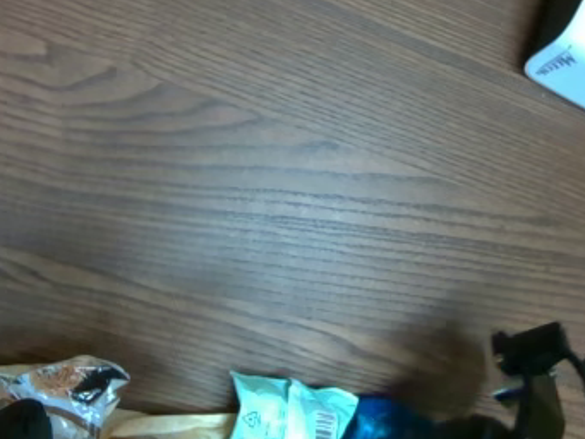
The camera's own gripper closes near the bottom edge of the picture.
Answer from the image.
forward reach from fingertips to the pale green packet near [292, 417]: 17.2 cm
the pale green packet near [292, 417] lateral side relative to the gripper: left
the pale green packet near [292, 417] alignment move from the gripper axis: left: 2.6 cm; down: 16.3 cm
